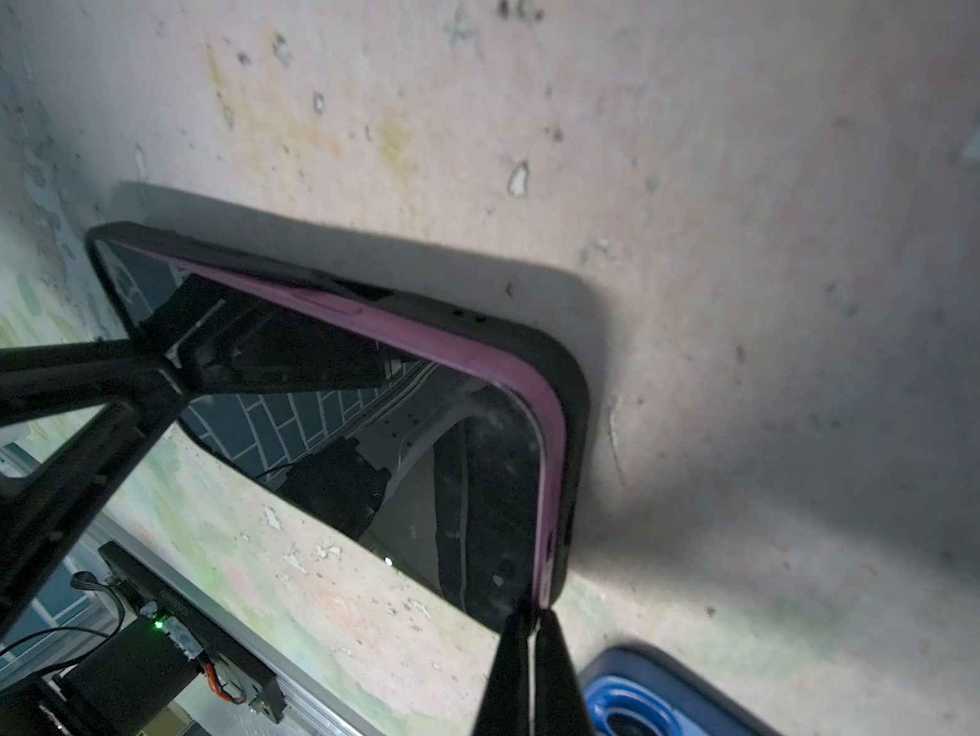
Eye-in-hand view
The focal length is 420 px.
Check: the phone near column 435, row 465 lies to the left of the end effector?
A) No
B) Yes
B) Yes
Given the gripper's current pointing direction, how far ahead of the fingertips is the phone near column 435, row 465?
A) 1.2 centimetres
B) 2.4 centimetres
A) 1.2 centimetres
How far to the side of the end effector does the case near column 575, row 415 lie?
Right by 1.0 centimetres
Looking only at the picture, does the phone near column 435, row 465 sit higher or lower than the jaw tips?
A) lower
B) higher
B) higher
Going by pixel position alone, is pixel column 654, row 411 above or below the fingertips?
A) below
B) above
B) above
